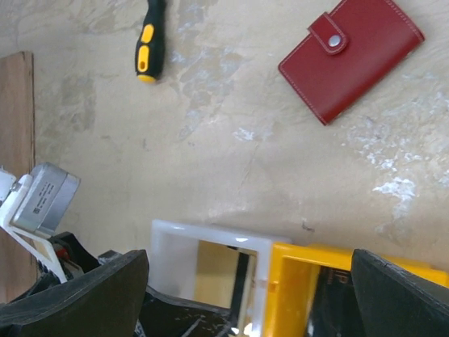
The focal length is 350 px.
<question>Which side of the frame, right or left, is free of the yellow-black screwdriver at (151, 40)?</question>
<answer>right</answer>
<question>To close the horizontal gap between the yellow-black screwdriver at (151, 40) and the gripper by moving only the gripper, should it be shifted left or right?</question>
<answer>left</answer>
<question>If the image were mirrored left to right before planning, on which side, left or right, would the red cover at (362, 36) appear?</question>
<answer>left</answer>
